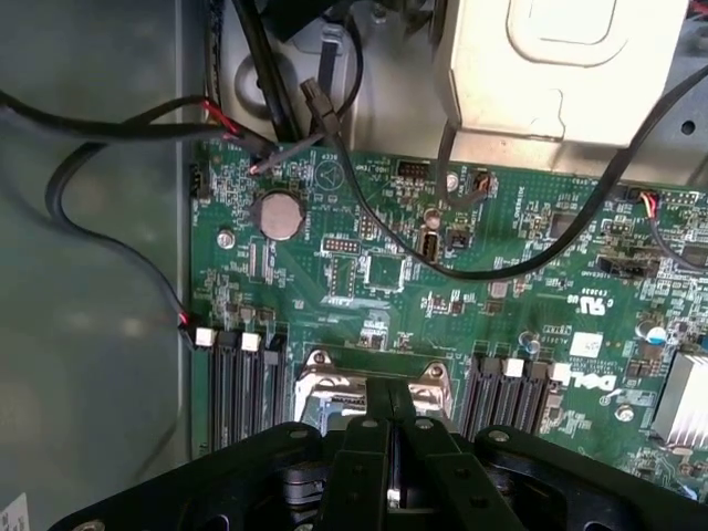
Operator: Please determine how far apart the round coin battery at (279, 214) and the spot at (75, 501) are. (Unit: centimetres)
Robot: 12.4 centimetres
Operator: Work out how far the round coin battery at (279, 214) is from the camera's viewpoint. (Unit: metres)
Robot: 0.188 metres
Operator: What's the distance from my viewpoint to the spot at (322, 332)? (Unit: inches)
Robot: 8.2 inches
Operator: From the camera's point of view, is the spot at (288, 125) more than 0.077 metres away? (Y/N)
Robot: Y
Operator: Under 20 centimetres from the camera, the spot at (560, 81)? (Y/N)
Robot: Y
